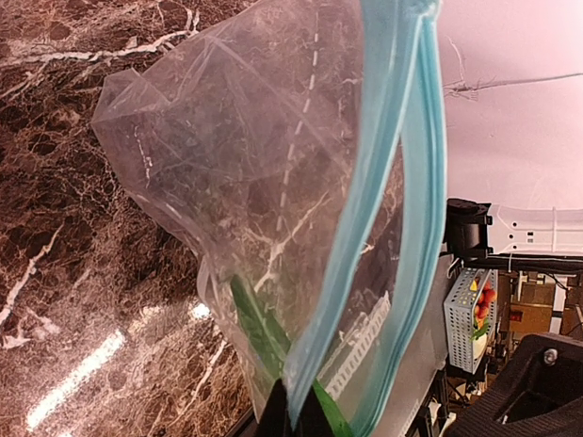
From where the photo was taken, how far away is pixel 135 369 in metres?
0.207

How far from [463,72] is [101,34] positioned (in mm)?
596

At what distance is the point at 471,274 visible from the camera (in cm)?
72.8

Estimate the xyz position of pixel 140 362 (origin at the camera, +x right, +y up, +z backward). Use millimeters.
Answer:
(-115, -110, -211)

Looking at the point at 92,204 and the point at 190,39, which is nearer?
the point at 92,204

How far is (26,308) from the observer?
154mm

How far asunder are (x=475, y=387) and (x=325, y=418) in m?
4.616

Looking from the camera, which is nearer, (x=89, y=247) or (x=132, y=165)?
(x=89, y=247)

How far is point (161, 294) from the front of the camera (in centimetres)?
22.8

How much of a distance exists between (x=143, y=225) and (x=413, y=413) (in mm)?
727

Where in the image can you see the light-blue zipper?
(417, 180)

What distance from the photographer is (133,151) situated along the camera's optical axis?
222 mm

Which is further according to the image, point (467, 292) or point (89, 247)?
point (467, 292)

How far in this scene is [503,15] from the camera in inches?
15.95

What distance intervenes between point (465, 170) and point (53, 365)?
753mm

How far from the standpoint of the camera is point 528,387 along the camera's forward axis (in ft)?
0.313

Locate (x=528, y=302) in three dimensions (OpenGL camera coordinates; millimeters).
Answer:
(2926, -1030, -3144)

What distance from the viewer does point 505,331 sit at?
133.28 inches

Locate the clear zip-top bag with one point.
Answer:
(228, 162)
